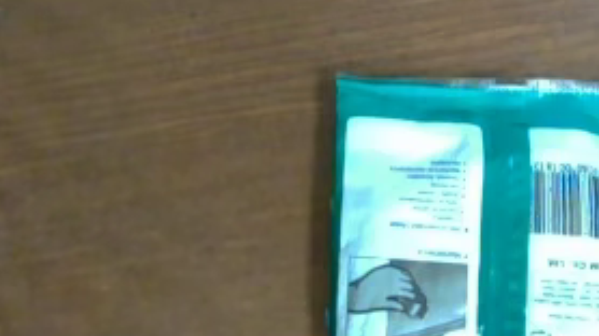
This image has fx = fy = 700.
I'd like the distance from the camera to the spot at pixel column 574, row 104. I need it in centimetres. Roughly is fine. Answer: 32 cm
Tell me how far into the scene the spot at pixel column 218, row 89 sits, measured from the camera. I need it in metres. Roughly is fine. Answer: 0.34 m
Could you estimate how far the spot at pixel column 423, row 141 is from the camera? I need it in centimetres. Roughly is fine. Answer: 32 cm
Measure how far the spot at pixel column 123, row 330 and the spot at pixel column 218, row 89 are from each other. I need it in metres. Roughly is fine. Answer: 0.12 m
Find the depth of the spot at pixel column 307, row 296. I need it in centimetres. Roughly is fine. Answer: 33 cm
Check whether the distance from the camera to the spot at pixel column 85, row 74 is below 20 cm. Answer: No
